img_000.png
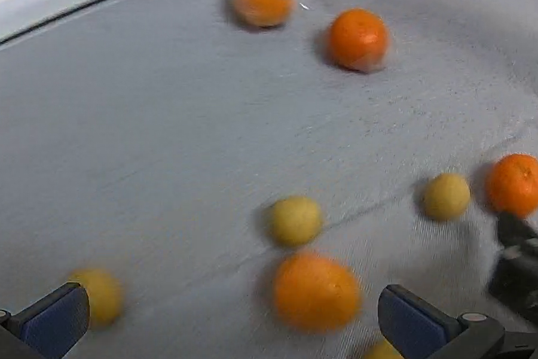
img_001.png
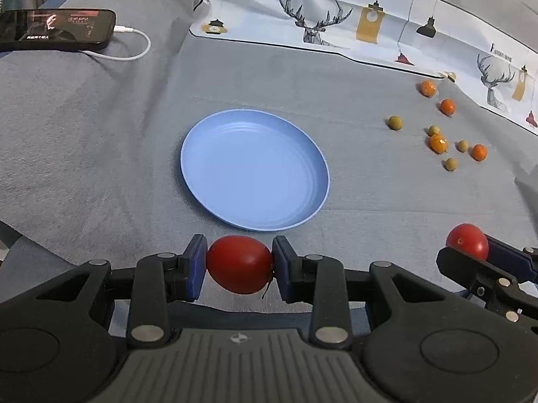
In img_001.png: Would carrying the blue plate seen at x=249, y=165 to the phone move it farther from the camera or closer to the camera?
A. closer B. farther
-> A
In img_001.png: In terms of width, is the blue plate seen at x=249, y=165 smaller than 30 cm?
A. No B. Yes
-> B
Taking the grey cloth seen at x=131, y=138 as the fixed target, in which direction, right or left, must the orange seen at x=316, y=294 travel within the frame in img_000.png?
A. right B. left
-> B
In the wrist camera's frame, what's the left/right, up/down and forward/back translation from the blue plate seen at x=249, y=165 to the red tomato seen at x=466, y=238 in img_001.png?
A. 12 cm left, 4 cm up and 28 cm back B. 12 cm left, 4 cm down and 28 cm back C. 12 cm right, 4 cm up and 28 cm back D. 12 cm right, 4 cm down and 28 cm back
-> D
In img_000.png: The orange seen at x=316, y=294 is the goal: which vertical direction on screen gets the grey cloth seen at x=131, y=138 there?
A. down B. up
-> A
